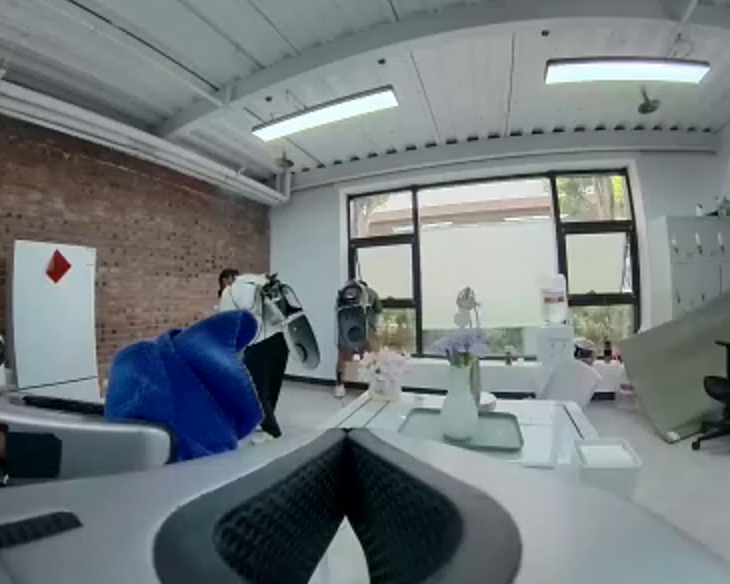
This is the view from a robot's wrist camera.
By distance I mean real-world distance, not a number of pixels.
How long would a straight line from the point at <421, 431> to the point at <617, 193> be? Roughly is fine. about 3.8 metres
What depth does the camera see the point at <295, 253> at? Roughly is fine. about 4.1 metres
Of the point at <547, 137> and the point at <467, 209>, which lies nearer to the camera? the point at <547, 137>
Give me the range from the camera to the pot @ <461, 403>. Roughly is fine. about 0.8 metres
How do the point at <387, 221> and the point at <421, 431> compare, which is closer to the camera? the point at <421, 431>
The point at <617, 193> vs the point at <289, 229>: is the first one farther from the camera? Write 1 for yes and 0 for no. 0
Please determine how far apart the pot @ <461, 403> and the point at <547, 137> are. Roughly is fine. about 3.4 metres
